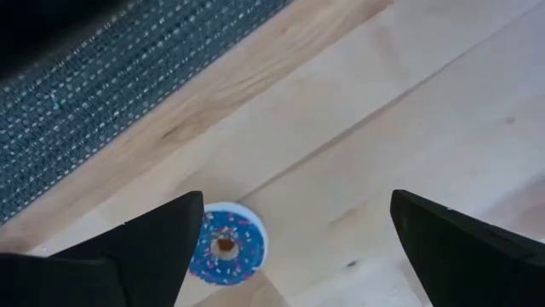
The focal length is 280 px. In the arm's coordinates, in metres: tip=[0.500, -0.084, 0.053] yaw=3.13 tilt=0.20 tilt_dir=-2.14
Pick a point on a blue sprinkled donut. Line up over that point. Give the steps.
Blue sprinkled donut: pixel (230, 255)
Where the gripper would land: (282, 173)
Error right in the image ≈ -0.030 m
Error up in the image ≈ -0.044 m
Image right, in the arm's axes = (cos(yaw), sin(yaw)) = (cos(3.13), sin(3.13)) = (-1.000, 0.012)
Image up, in the arm's axes = (-sin(yaw), cos(yaw)) = (-0.012, -1.000)
Move = error right * image right + error up * image up = -0.030 * (-1.000, 0.012) + (-0.044) * (-0.012, -1.000) = (0.031, 0.044) m
Goal = tip + move = (0.500, -0.084) + (0.031, 0.044) = (0.531, -0.040) m
Length of the move = sqrt(0.031^2 + 0.044^2) = 0.054 m
Lined up before moving (within 0.02 m)? 0.054 >= 0.02, so no
